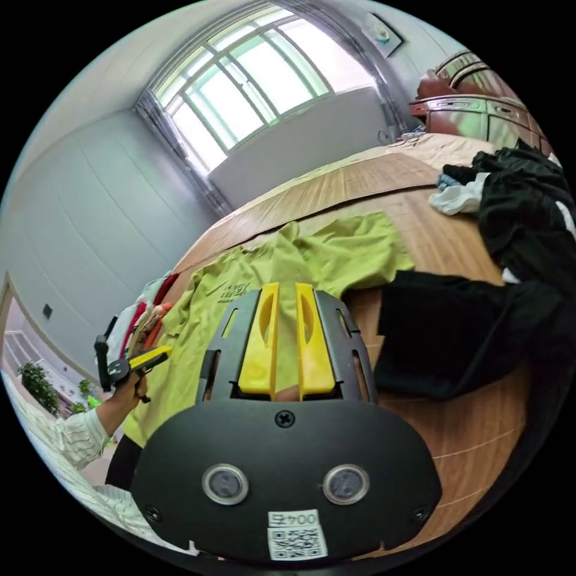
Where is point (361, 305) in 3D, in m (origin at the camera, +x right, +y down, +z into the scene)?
(0.105, 0.018, 0.228)

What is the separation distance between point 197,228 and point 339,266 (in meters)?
2.50

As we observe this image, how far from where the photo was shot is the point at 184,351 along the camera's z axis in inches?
14.60

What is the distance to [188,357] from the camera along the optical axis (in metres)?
0.34

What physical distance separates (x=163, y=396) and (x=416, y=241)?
63.2 centimetres

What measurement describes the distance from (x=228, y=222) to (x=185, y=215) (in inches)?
52.70

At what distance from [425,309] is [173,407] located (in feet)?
1.48

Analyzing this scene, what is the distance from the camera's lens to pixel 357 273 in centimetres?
24.9

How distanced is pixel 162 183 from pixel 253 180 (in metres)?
1.32

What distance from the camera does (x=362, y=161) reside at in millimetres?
725

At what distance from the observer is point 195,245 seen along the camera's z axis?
1.35 m

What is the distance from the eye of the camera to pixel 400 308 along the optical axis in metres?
0.14

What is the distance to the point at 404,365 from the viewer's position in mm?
138

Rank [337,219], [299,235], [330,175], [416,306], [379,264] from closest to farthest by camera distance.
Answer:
[416,306] → [379,264] → [337,219] → [299,235] → [330,175]

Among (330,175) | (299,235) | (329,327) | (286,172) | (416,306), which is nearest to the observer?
(329,327)

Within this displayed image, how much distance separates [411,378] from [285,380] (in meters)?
0.15

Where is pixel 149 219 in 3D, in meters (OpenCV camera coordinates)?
(-1.718, -0.899, 1.526)

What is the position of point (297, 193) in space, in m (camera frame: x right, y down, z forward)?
(0.047, -0.519, 0.788)

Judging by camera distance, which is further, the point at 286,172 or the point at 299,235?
the point at 286,172

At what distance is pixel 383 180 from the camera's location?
434 mm

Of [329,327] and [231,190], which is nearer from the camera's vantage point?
[329,327]

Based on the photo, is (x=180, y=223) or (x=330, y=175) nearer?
(x=330, y=175)

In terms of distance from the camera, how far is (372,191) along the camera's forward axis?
1.361 feet
